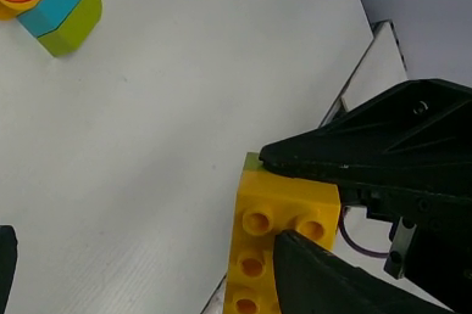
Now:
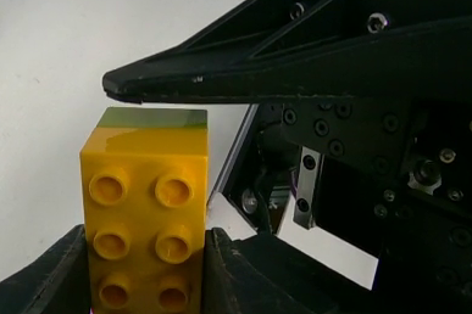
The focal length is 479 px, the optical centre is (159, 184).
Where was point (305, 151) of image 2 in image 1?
moved
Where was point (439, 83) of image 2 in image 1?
moved
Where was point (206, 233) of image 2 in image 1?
moved
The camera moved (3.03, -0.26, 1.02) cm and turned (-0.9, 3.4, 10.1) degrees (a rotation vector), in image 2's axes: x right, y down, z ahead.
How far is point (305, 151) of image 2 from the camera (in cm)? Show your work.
Same point in image 1: it moved, so can't triangulate
Depth ≈ 19.0 cm
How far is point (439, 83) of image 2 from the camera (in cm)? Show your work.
Same point in image 1: it moved, so can't triangulate
Depth ≈ 11.1 cm
